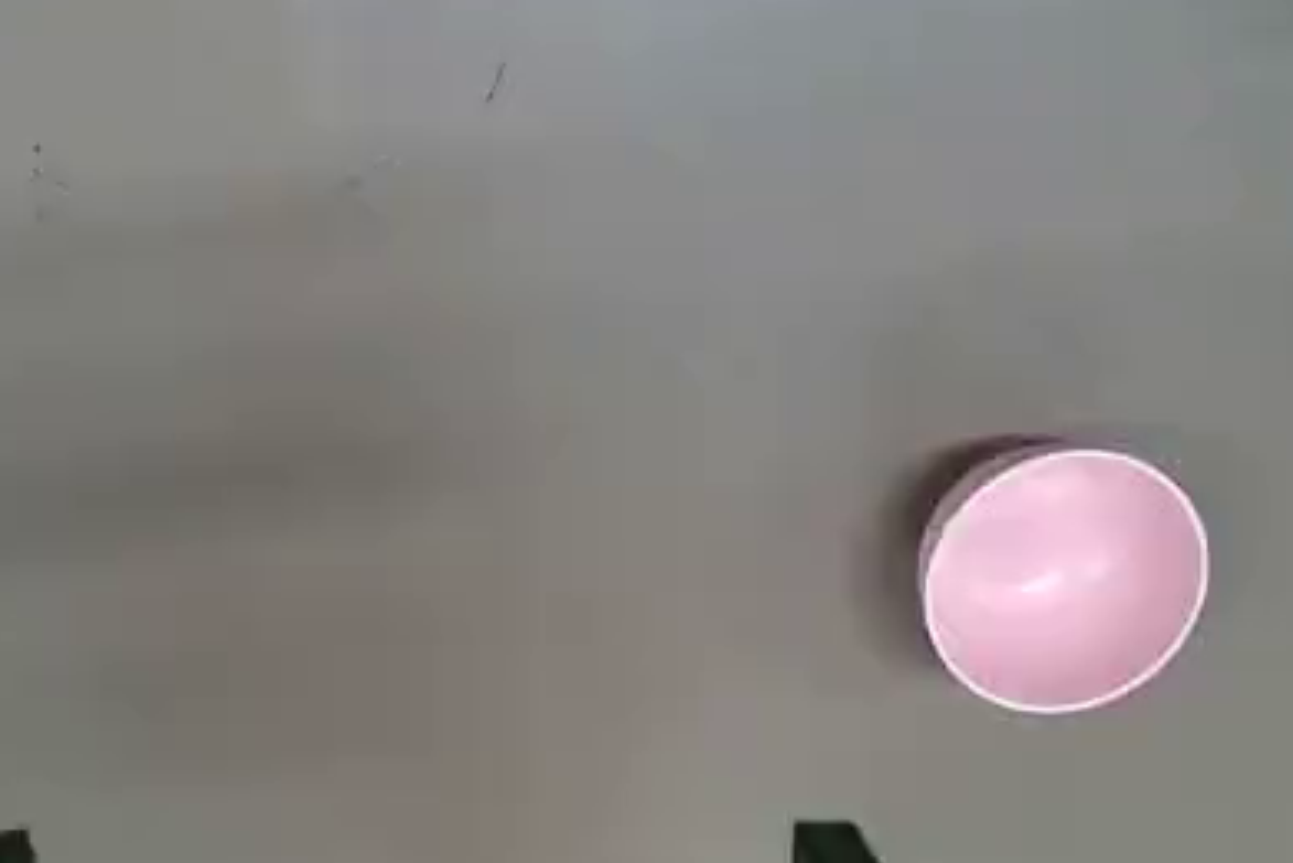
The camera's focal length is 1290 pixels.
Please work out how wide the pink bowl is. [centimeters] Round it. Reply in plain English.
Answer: A gripper closing on the pink bowl needs an opening of about 12 cm.
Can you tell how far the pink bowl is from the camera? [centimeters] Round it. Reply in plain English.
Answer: Measured from the camera, the pink bowl is 54 cm away.
